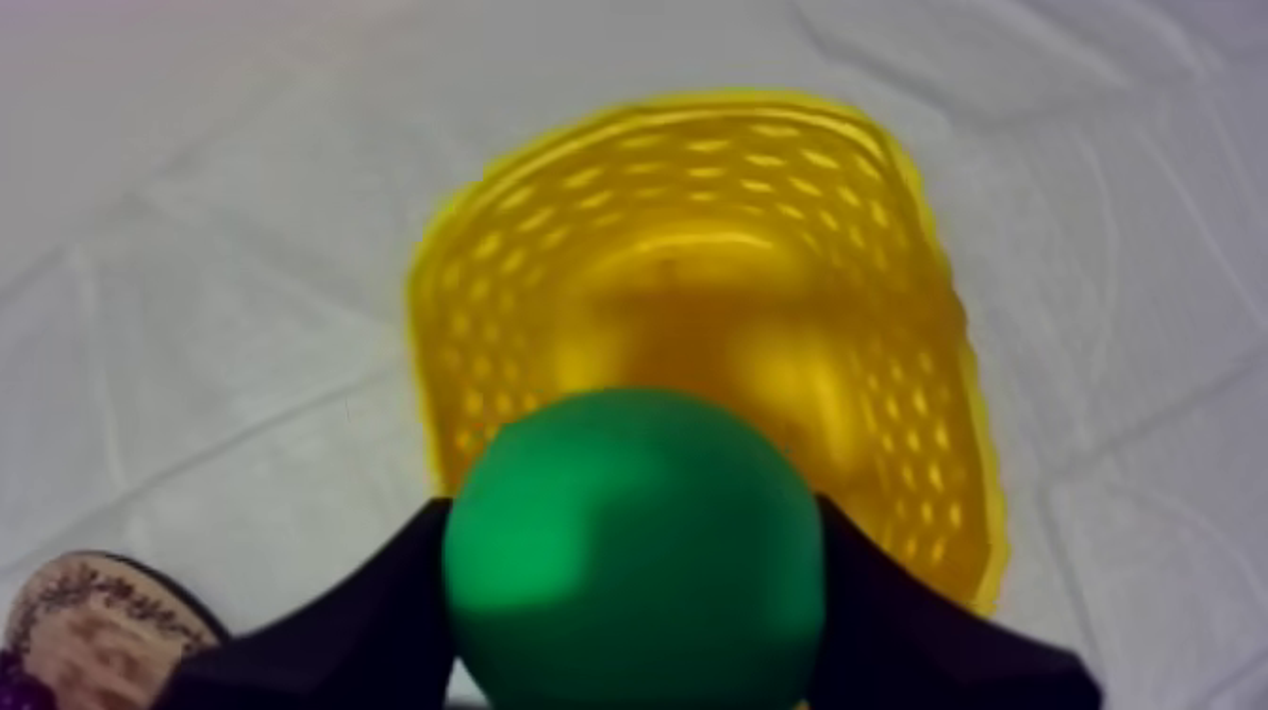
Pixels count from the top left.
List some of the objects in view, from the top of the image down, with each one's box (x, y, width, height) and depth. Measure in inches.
1. yellow plastic basket: [408, 93, 598, 521]; 12.8 in
2. brown patterned coaster: [6, 553, 222, 157]; 13.0 in

